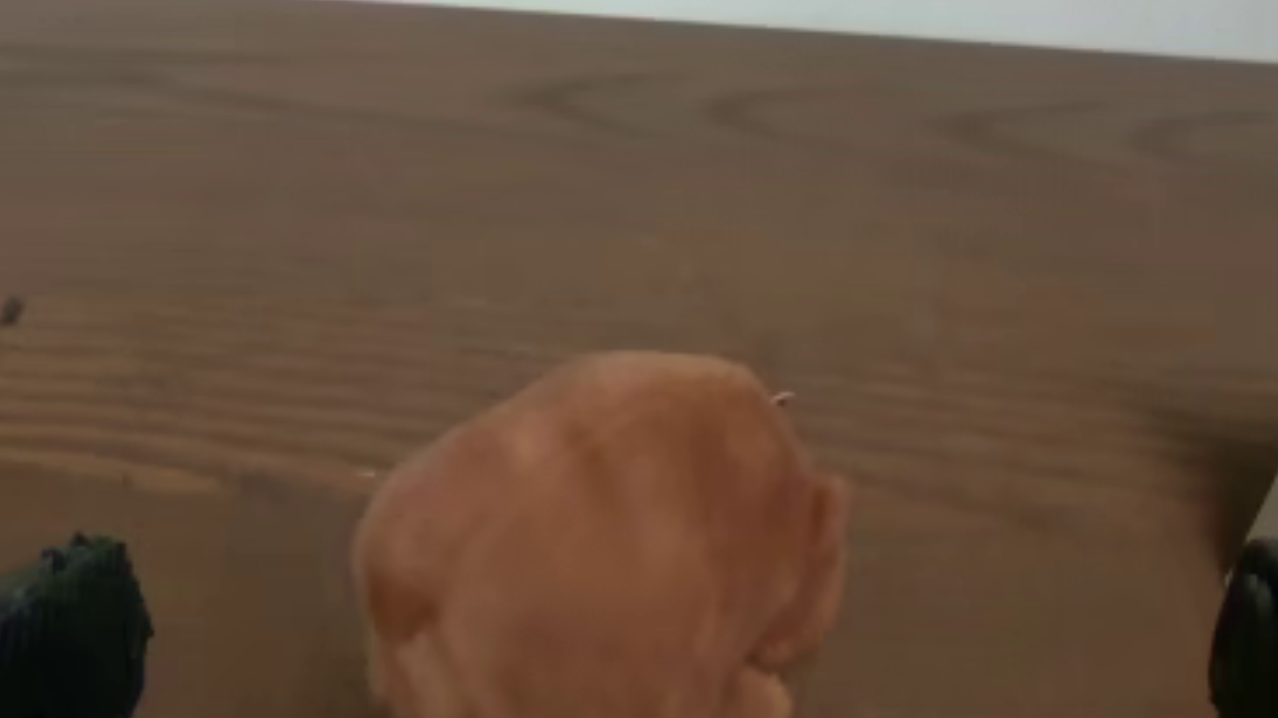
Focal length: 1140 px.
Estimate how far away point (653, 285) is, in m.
0.41
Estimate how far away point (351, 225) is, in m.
0.43
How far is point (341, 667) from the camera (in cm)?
27.2
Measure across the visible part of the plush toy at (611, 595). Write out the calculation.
True size: about 10.2 cm
Edges: (401, 717), (826, 472)
Size in pixels = sqrt((826 - 401)^2 + (717 - 472)^2) = 491 px
